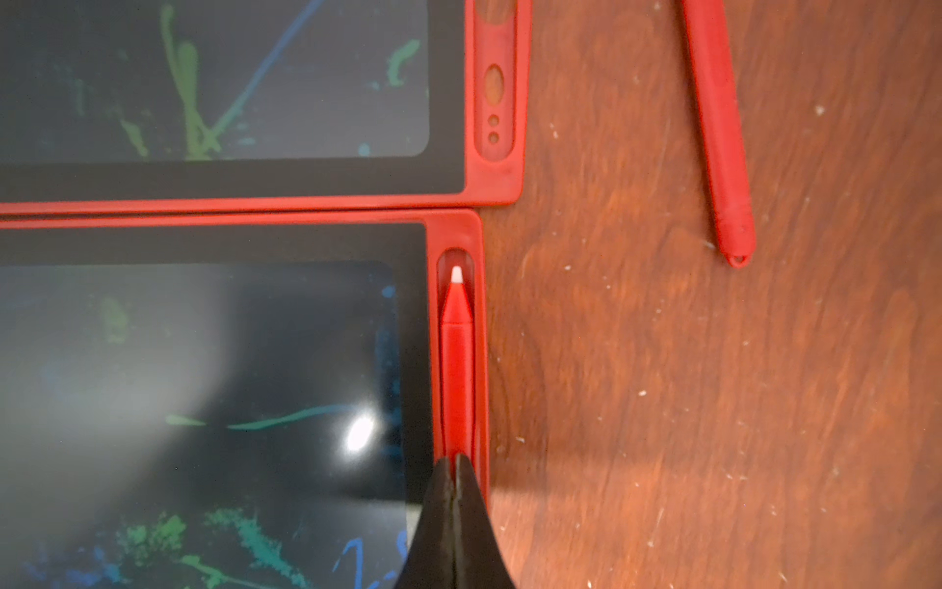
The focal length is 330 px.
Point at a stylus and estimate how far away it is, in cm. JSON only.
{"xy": [458, 367], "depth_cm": 9.1}
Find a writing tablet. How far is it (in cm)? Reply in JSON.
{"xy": [204, 357], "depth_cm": 9.5}
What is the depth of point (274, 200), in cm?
8.8
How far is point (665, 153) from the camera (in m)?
0.086
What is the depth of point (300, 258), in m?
0.091
